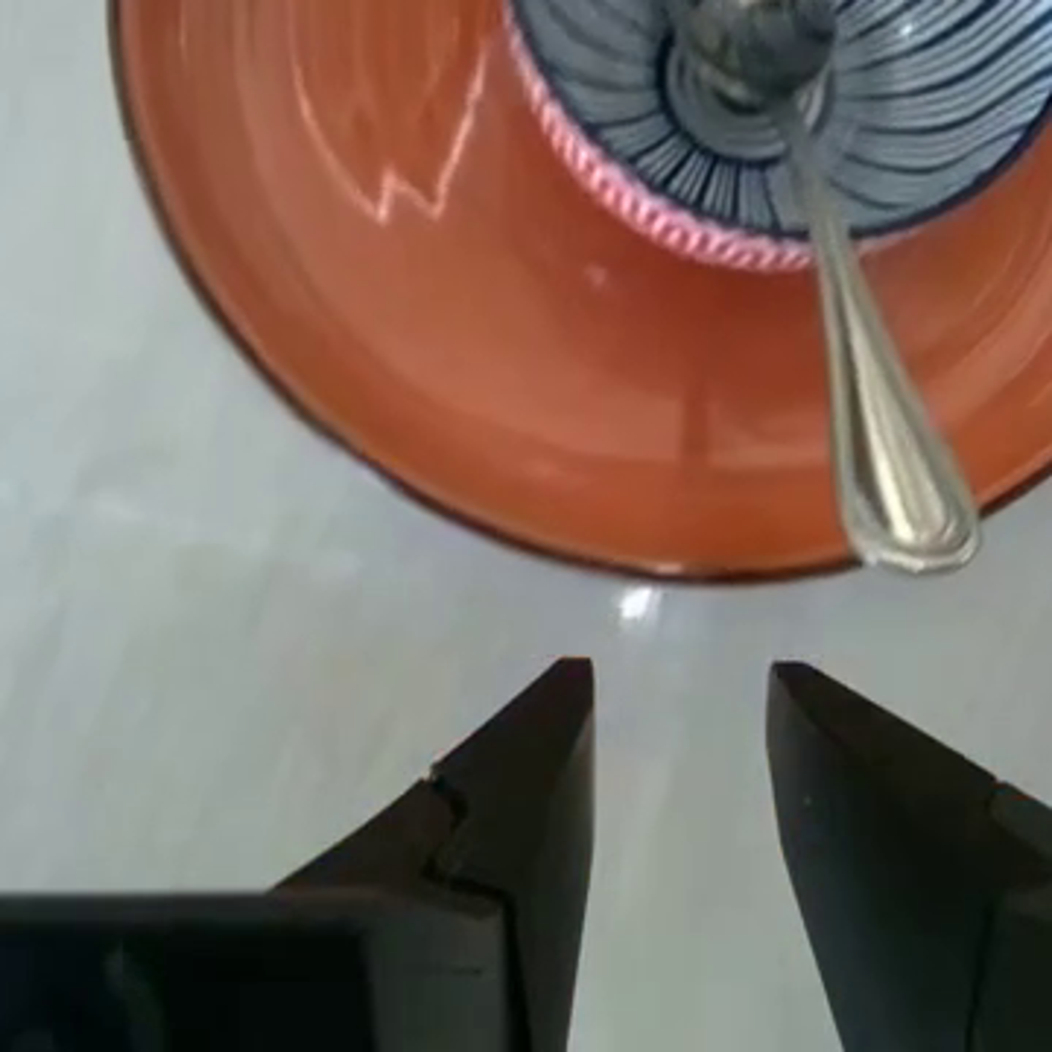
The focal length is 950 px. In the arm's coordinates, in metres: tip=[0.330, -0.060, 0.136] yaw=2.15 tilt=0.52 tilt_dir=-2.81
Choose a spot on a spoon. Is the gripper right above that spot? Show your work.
Spoon: pixel (860, 413)
Where the gripper would land: (570, 690)
Error right in the image: about 0.035 m
Error up in the image: about 0.043 m
Image right, in the arm's axes = (cos(yaw), sin(yaw)) = (cos(2.15), sin(2.15)) = (-0.547, 0.837)
Image up, in the arm's axes = (-sin(yaw), cos(yaw)) = (-0.837, -0.547)
Move = error right * image right + error up * image up = 0.035 * (-0.547, 0.837) + 0.043 * (-0.837, -0.547) = (-0.055, 0.006) m
New position = tip + move = (0.330, -0.060) + (-0.055, 0.006) = (0.275, -0.054) m
Length of the move = sqrt((-0.055)^2 + 0.006^2) = 0.055 m
Lined up (within 0.02 m)? 0.055 >= 0.02, so no
